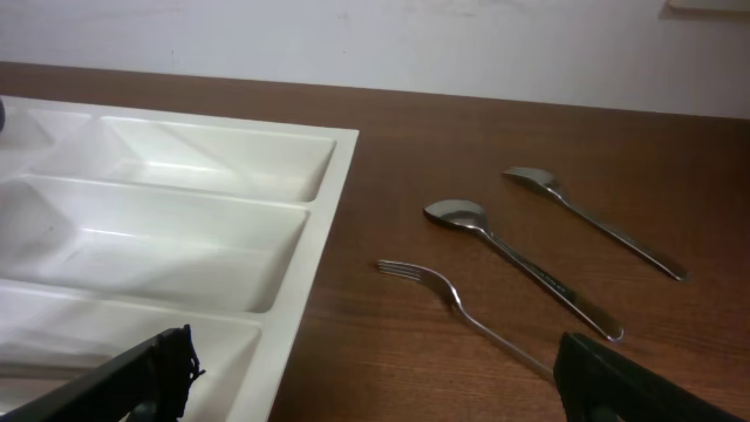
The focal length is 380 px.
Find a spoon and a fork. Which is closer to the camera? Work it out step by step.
Spoon: at (454, 212), depth ≈ 35.6 cm
Fork: at (537, 179), depth ≈ 39.9 cm
Depths: 35.6 < 39.9
Closer: spoon
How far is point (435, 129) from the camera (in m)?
0.500
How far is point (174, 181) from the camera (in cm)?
38.5
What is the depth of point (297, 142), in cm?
37.3
